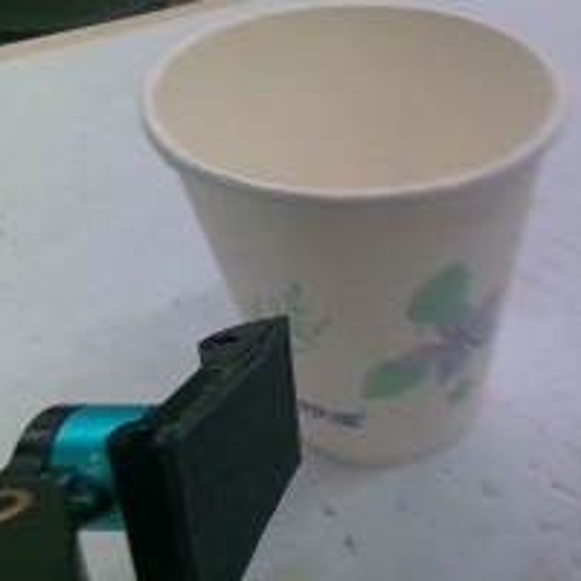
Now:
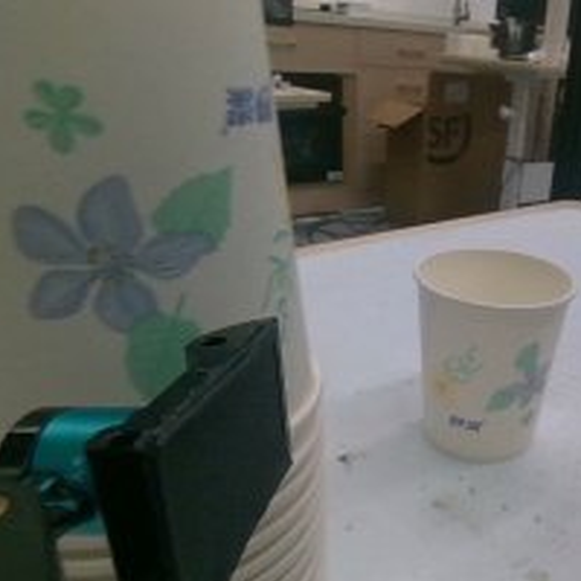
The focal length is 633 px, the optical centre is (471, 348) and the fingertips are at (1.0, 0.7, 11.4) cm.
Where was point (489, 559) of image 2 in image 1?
out of view
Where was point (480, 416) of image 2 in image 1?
[356, 406]
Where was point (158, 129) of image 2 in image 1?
out of view
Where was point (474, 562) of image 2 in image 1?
out of view
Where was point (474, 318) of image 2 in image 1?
[298, 222]
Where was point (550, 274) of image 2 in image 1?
[498, 67]
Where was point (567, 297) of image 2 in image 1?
[539, 142]
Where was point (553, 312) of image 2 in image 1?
[501, 185]
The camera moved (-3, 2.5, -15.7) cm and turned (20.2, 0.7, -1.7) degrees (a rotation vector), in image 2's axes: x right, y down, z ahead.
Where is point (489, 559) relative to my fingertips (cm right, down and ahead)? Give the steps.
Same point in image 1: out of view, so can't triangulate
Estimated depth ≈ 23.4 cm
Right of the camera = (x - centre x) * depth / focal length = (489 - 471) * 23.4 / 633 = 0.7 cm
Down from the camera = (y - centre y) * depth / focal length = (559 - 348) * 23.4 / 633 = 7.8 cm
From the fingertips = (right, down, depth) - fingertips = (0.7, 7.8, 23.4) - (1.0, 0.7, 11.4) = (-0.3, 7.1, 12.0) cm
Between the fingers? no
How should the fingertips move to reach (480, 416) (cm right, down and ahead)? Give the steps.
Same point in image 1: (356, 406)
Lens distortion: small
Corrected for the turn = (356, 406) rotated by (-20.2, -0.7, 1.7) degrees = (330, 645)
Disparity in y = 645 - 416 = 229 px
Pixels from centre = 645 - 348 = 297 px
Depth = (focal length * move down - pixels from centre * move ahead) / disparity = (633 * 2.5 - 297 * (-15.7)) / 229 = (1582.5 - (-4662.9)) / 229 = 6245.4 / 229 = 27.3 cm
Right of the camera = (x - centre x) * depth / focal length = (480 - 471) * 27.3 / 633 = 0.4 cm
Down from the camera = (y - centre y) * depth / focal length = (416 - 348) * 27.3 / 633 = 2.9 cm
From the fingertips = (right, down, depth) - fingertips = (0.4, 2.9, 27.3) - (1.0, 0.7, 11.4) = (-0.6, 2.2, 15.9) cm
Between the fingers? no
